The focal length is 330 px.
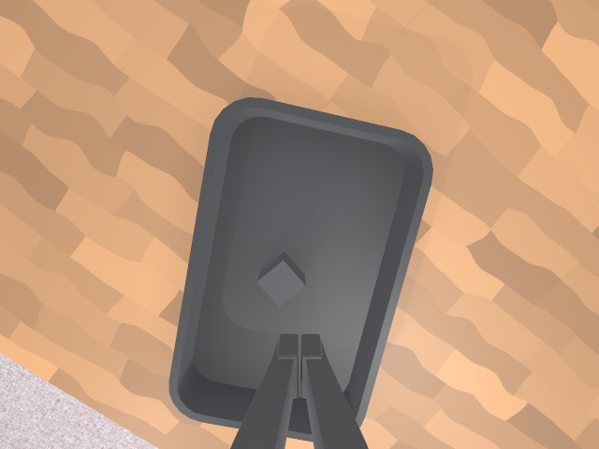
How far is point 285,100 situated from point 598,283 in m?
0.297

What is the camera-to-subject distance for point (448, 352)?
0.944ft

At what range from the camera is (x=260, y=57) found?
24.4 cm

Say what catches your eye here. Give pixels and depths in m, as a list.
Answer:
- block (282, 279): 0.244 m
- tray (325, 229): 0.264 m

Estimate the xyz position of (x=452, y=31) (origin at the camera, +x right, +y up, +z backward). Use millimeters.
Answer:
(111, 140, -243)

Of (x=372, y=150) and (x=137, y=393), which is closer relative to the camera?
(x=372, y=150)

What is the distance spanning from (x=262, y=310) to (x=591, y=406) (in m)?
0.307

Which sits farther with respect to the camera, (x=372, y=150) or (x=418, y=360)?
(x=418, y=360)

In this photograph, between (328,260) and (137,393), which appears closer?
(328,260)

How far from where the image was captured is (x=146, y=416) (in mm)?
294

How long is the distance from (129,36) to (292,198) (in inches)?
6.51

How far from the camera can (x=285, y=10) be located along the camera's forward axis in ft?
0.783

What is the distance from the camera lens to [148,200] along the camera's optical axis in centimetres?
26.1

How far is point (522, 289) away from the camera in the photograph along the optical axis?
0.278 m

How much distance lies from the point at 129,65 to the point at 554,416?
1.507 ft

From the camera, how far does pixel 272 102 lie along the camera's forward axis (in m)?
0.210

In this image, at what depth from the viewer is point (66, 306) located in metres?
0.275

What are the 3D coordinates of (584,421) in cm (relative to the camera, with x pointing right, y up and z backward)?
(25.7, -17.8, -30.2)
